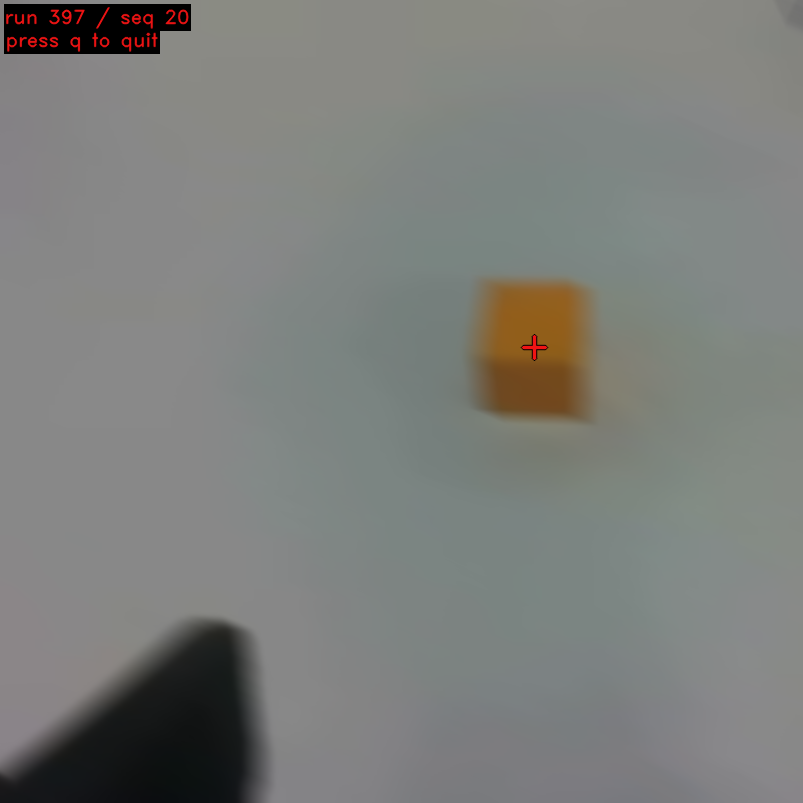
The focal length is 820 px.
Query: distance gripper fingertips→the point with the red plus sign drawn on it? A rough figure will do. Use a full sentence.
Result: The gap from the gripper tips to the point with the red plus sign drawn on it is around 10 in.
